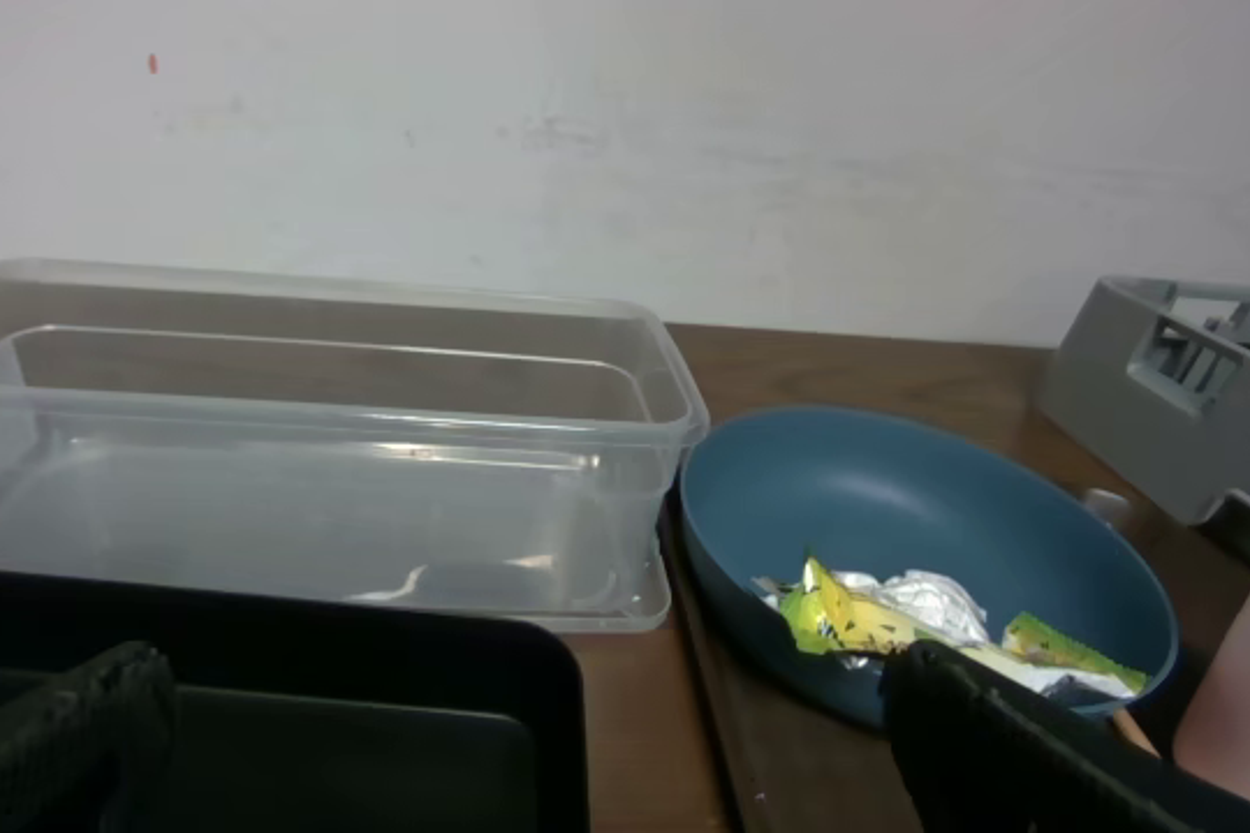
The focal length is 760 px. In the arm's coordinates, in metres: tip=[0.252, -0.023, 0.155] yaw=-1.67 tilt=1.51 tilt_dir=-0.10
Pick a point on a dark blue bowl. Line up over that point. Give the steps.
Dark blue bowl: pixel (892, 521)
Spot straight below the gripper: below the picture
Gap right in the picture ≈ 0.213 m
Gap up in the picture ≈ 0.254 m
Picture right, in the arm's axes = (cos(yaw), sin(yaw)) = (cos(-1.67), sin(-1.67)) = (-0.099, -0.995)
Picture up, in the arm's axes = (-sin(yaw), cos(yaw)) = (0.995, -0.099)
Move = gap right × picture right + gap up × picture up = 0.213 × (-0.099, -0.995) + 0.254 × (0.995, -0.099) = (0.232, -0.237) m
New position = tip + move = (0.252, -0.023) + (0.232, -0.237) = (0.484, -0.260) m
Distance to move = √(0.232² + (-0.237)²) = 0.332 m
Lined up before moving (within 0.02 m)? 0.332 ≥ 0.02, so no
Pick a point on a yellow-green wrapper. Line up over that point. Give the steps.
Yellow-green wrapper: pixel (834, 612)
Spot straight below the gripper: below the picture
Gap right in the picture ≈ 0.122 m
Gap up in the picture ≈ 0.131 m
Picture right, in the arm's axes = (cos(yaw), sin(yaw)) = (cos(-1.67), sin(-1.67)) = (-0.099, -0.995)
Picture up, in the arm's axes = (-sin(yaw), cos(yaw)) = (0.995, -0.099)
Move = gap right × picture right + gap up × picture up = 0.122 × (-0.099, -0.995) + 0.131 × (0.995, -0.099) = (0.118, -0.134) m
New position = tip + move = (0.252, -0.023) + (0.118, -0.134) = (0.370, -0.157) m
Distance to move = √(0.118² + (-0.134)²) = 0.179 m
Lined up before moving (within 0.02 m)? 0.179 ≥ 0.02, so no
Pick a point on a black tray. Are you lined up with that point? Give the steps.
Black tray: pixel (246, 718)
Spot straight below the gripper: below the picture
Gap right in the picture ≈ -0.082 m
Gap up in the picture ≈ 0.115 m
Picture right, in the arm's axes = (cos(yaw), sin(yaw)) = (cos(-1.67), sin(-1.67)) = (-0.099, -0.995)
Picture up, in the arm's axes = (-sin(yaw), cos(yaw)) = (0.995, -0.099)
Move = gap right × picture right + gap up × picture up = -0.082 × (-0.099, -0.995) + 0.115 × (0.995, -0.099) = (0.123, 0.070) m
New position = tip + move = (0.252, -0.023) + (0.123, 0.070) = (0.375, 0.047) m
Distance to move = √(0.123² + 0.070²) = 0.142 m
Lined up (within 0.02 m)? 0.142 ≥ 0.02, so no
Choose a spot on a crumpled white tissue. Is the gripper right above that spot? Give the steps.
Crumpled white tissue: pixel (931, 607)
Spot straight below the gripper: below the picture
Gap right in the picture ≈ 0.179 m
Gap up in the picture ≈ 0.160 m
Picture right, in the arm's axes = (cos(yaw), sin(yaw)) = (cos(-1.67), sin(-1.67)) = (-0.099, -0.995)
Picture up, in the arm's axes = (-sin(yaw), cos(yaw)) = (0.995, -0.099)
Move = gap right × picture right + gap up × picture up = 0.179 × (-0.099, -0.995) + 0.160 × (0.995, -0.099) = (0.141, -0.194) m
New position = tip + move = (0.252, -0.023) + (0.141, -0.194) = (0.393, -0.217) m
Distance to move = √(0.141² + (-0.194)²) = 0.240 m
Lined up (within 0.02 m)? 0.240 ≥ 0.02, so no
